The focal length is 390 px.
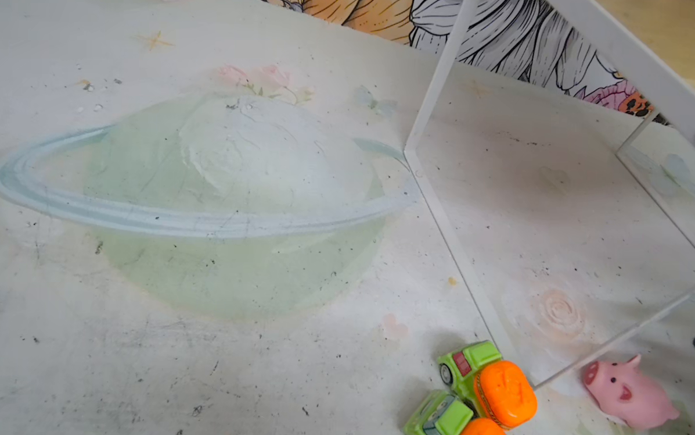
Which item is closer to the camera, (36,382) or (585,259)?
(36,382)

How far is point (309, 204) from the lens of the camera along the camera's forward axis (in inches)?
11.04

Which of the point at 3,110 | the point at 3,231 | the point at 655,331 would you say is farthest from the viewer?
the point at 655,331

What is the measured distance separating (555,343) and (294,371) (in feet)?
0.592

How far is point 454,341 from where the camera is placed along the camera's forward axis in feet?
0.786

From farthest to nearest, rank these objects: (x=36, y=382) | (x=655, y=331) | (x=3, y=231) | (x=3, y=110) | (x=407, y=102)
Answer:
(x=407, y=102), (x=655, y=331), (x=3, y=110), (x=3, y=231), (x=36, y=382)

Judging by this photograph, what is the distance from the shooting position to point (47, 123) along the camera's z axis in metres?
0.267

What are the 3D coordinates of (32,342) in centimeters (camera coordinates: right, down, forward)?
(-14.4, 5.4, 18.5)

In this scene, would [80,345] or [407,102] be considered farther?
[407,102]

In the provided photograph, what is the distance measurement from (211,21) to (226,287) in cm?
27.5

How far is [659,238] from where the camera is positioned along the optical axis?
0.365 m

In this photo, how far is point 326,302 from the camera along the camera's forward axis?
0.770ft

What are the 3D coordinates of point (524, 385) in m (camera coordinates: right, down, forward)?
(0.091, 0.081, 0.190)

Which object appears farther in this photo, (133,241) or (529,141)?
(529,141)

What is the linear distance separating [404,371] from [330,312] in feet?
0.176

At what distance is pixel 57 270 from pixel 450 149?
30.5 cm

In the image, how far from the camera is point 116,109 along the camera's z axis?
0.291m

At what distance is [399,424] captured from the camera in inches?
7.86

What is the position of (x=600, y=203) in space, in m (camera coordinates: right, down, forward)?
(0.253, -0.013, 0.376)

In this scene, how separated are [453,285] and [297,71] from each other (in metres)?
0.236

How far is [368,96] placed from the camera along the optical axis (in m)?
0.385

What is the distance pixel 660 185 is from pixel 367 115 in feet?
1.151

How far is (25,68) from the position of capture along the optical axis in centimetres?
29.3
